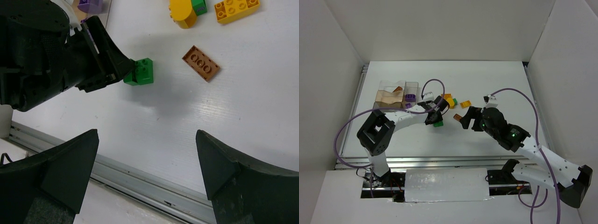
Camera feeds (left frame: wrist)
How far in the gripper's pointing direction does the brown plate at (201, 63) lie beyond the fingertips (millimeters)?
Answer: 190
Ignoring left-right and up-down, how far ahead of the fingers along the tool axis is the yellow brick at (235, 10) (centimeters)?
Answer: 23
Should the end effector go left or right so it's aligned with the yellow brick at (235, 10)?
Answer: right
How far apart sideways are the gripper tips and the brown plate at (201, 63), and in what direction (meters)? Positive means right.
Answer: 0.09
